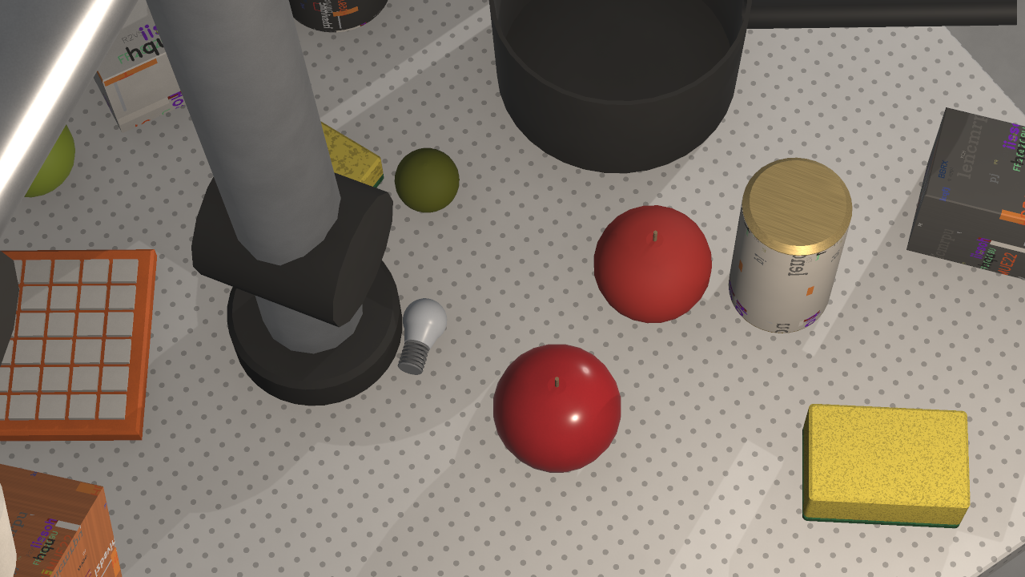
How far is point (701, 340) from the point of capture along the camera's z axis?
1.349 meters

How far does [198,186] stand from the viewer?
55.29 inches

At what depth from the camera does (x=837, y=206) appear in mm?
1251

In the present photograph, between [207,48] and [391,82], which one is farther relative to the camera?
[391,82]

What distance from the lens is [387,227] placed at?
4.098 feet

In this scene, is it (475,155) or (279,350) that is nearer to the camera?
(279,350)

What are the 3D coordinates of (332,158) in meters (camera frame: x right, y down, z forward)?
(-0.119, -0.086, 1.379)

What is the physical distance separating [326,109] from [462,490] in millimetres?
292

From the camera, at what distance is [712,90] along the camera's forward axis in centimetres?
134.6

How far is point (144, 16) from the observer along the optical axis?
4.532ft

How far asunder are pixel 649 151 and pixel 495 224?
0.369 ft

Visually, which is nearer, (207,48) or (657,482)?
(207,48)

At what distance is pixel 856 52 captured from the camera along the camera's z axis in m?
1.438

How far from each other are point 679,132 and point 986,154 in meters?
0.197

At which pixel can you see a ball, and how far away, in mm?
(427,180), 1357 mm

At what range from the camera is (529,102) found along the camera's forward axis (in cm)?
136.3

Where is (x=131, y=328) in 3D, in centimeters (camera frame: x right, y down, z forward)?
(-24.4, 2.5, 134.2)

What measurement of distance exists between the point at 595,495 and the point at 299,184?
313 millimetres

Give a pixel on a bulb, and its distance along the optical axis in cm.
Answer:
[420, 333], 132.8 cm
